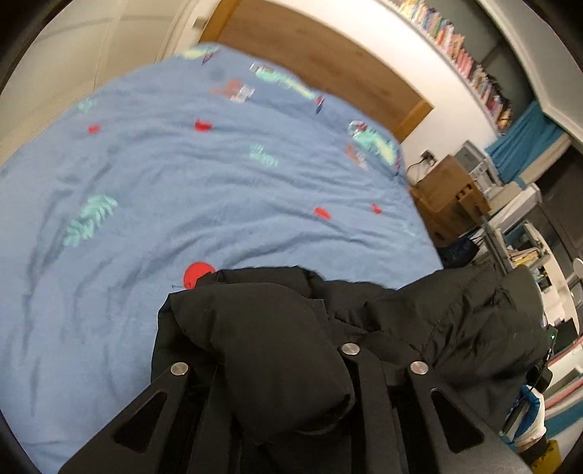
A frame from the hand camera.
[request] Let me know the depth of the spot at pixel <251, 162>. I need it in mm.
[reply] roughly 455 millimetres
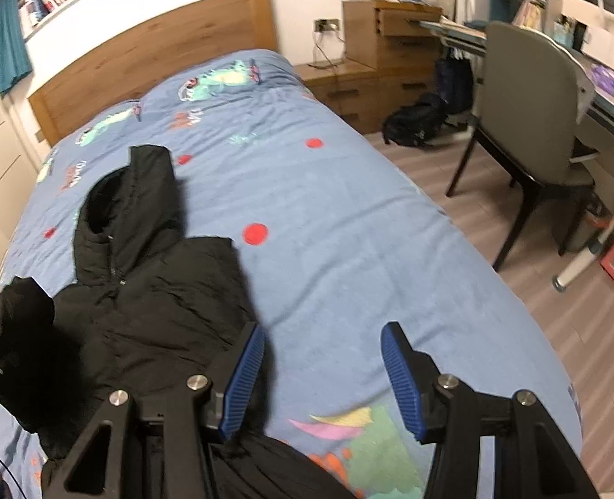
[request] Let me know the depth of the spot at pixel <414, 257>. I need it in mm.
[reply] roughly 421 millimetres
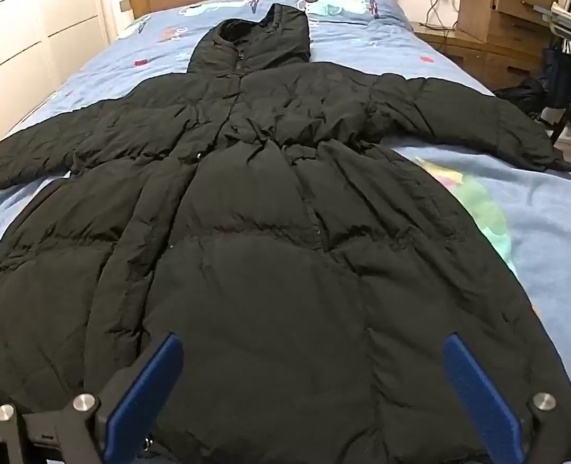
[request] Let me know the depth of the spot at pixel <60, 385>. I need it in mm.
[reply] roughly 191 millimetres
